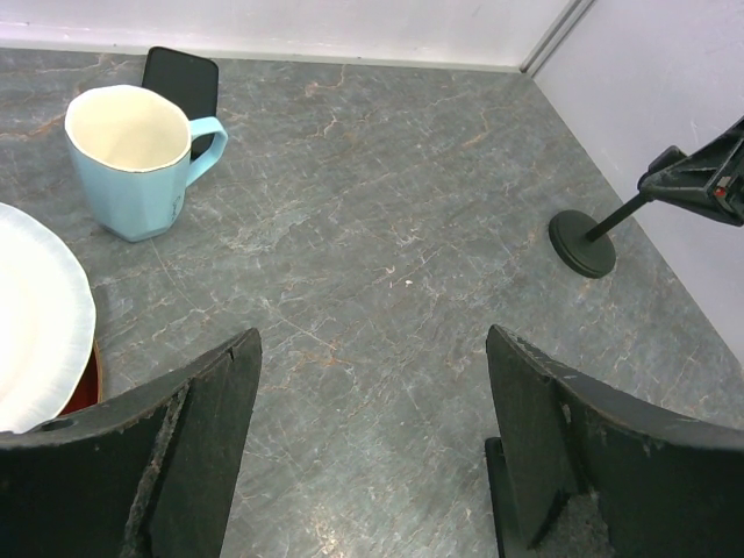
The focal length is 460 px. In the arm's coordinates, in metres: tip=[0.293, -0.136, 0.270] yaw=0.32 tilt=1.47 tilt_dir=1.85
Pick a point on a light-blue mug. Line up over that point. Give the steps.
Light-blue mug: pixel (130, 138)
Going straight down, the gripper lands at: (252, 476)
Error right in the image ≈ -0.145 m
Error up in the image ≈ 0.231 m
Image right, in the arm's axes = (cos(yaw), sin(yaw)) = (cos(0.32), sin(0.32)) = (0.949, 0.315)
Image up, in the arm's axes = (-sin(yaw), cos(yaw)) = (-0.315, 0.949)
Move = error right × image right + error up × image up = -0.145 × (0.949, 0.315) + 0.231 × (-0.315, 0.949) = (-0.210, 0.174) m
Target = tip + move = (0.293, -0.136) + (-0.210, 0.174) = (0.083, 0.038) m
Length of the move = √((-0.210)² + 0.174²) = 0.273 m
Lined up before the move (within 0.02 m)? 0.273 ≥ 0.02, so no
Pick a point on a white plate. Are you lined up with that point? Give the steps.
White plate: pixel (48, 308)
Going straight down, the gripper lands at: (252, 476)
Error right in the image ≈ -0.156 m
Error up in the image ≈ 0.084 m
Image right, in the arm's axes = (cos(yaw), sin(yaw)) = (cos(0.32), sin(0.32)) = (0.949, 0.315)
Image up, in the arm's axes = (-sin(yaw), cos(yaw)) = (-0.315, 0.949)
Move = error right × image right + error up × image up = -0.156 × (0.949, 0.315) + 0.084 × (-0.315, 0.949) = (-0.175, 0.031) m
Target = tip + move = (0.293, -0.136) + (-0.175, 0.031) = (0.118, -0.105) m
Length of the move = √((-0.175)² + 0.031²) = 0.178 m
Lined up (within 0.02 m)? 0.178 ≥ 0.02, so no
